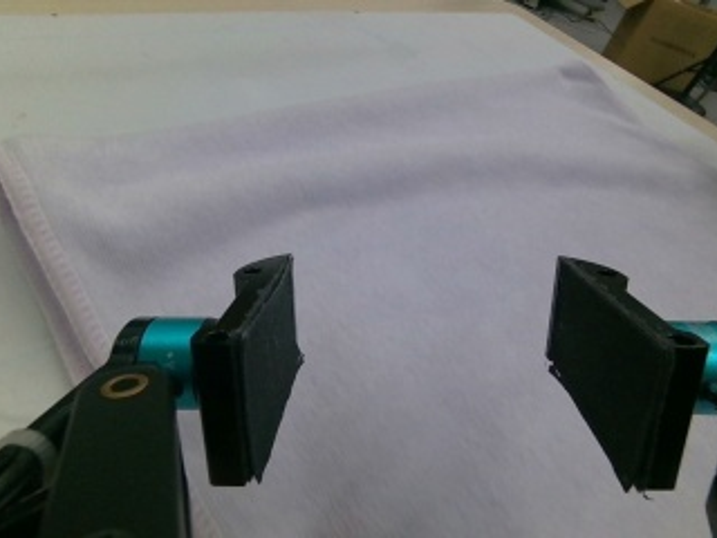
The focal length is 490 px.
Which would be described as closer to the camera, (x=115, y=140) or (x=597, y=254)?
(x=115, y=140)

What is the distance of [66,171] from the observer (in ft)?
0.573

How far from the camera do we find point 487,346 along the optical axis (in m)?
0.174

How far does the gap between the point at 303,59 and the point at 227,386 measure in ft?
0.883

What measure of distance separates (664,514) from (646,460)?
10.5cm

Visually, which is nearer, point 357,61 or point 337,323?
point 337,323

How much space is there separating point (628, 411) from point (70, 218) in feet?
0.538

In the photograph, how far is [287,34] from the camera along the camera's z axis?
313 millimetres

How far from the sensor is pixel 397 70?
0.316m

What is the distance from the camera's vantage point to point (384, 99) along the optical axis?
28.5cm

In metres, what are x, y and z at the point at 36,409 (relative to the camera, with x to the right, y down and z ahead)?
(-0.082, 0.036, 0.127)

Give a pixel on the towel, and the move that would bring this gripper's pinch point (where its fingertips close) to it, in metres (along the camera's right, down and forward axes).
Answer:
(373, 211), offset (-0.007, -0.032, 0.098)

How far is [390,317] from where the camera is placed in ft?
0.569

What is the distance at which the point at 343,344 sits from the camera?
0.161 m

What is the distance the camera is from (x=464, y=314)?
0.183 m

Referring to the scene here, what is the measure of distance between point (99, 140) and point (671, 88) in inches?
114.67

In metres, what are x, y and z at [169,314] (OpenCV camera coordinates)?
(-0.059, 0.014, 0.154)

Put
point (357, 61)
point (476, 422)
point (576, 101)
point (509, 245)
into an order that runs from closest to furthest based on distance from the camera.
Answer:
1. point (476, 422)
2. point (509, 245)
3. point (357, 61)
4. point (576, 101)
